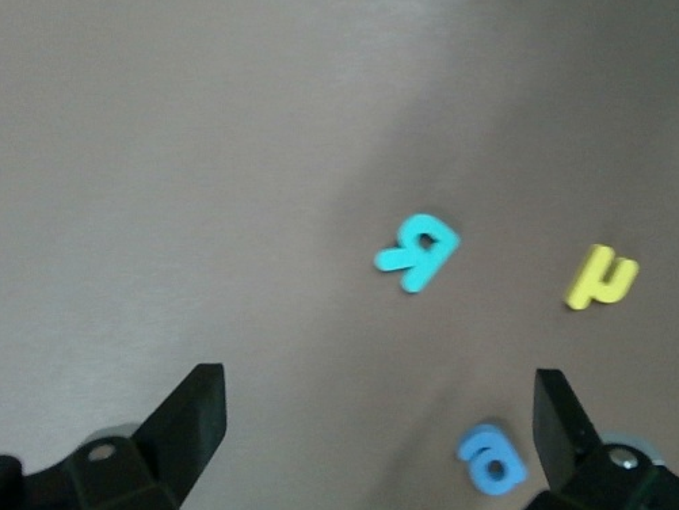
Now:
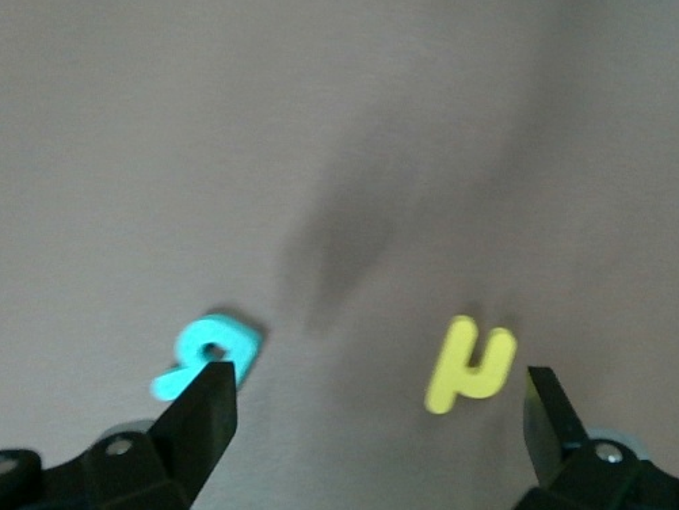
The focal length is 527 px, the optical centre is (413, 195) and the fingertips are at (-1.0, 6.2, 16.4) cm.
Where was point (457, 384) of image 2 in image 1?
[592, 291]
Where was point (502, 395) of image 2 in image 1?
[624, 303]
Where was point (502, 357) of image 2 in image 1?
[626, 276]
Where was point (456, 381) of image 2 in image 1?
[591, 289]
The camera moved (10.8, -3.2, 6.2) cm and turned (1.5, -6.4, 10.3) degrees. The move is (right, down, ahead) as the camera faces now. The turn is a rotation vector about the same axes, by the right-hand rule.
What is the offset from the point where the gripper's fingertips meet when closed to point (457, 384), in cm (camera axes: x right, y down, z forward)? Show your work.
Match in image 1: (592, 291)
Lens distortion: small
Corrected for the turn = (592, 291) rotated by (-1.5, 6.4, -10.3) degrees = (678, 269)
Shift in x = 678 - 457 = 221 px
Pixels from centre = 678 - 413 = 265 px
Depth = (focal length * move right - pixels from centre * move ahead) / shift = (527 * 10.8 - 265 * 6.2) / 221 = (5691.6 - 1643) / 221 = 4048.6 / 221 = 18.3 cm
Right of the camera = (x - centre x) * depth / focal length = (457 - 413) * 18.3 / 527 = 1.5 cm
Down from the camera = (y - centre y) * depth / focal length = (384 - 195) * 18.3 / 527 = 6.6 cm
Offset = (right, down, depth) - fingertips = (1.5, 6.6, 18.3) - (-1.0, 6.2, 16.4) = (2.5, 0.4, 1.9) cm
Would closing now pinch that exact spot? no
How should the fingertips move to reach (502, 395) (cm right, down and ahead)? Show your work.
Match in image 1: (624, 303)
Lens distortion: small
Corrected for the turn = (624, 303) rotated by (-1.5, 6.4, -10.3) degrees = (715, 276)
Shift in x = 715 - 502 = 213 px
Pixels from centre = 715 - 413 = 302 px
Depth = (focal length * move right - pixels from centre * move ahead) / shift = (527 * 10.8 - 302 * 6.2) / 213 = (5691.6 - 1872.4) / 213 = 3819.2 / 213 = 17.9 cm
Right of the camera = (x - centre x) * depth / focal length = (502 - 413) * 17.9 / 527 = 3.0 cm
Down from the camera = (y - centre y) * depth / focal length = (395 - 195) * 17.9 / 527 = 6.8 cm
Offset = (right, down, depth) - fingertips = (3.0, 6.8, 17.9) - (-1.0, 6.2, 16.4) = (4.0, 0.6, 1.5) cm
Would closing now pinch that exact spot? maybe
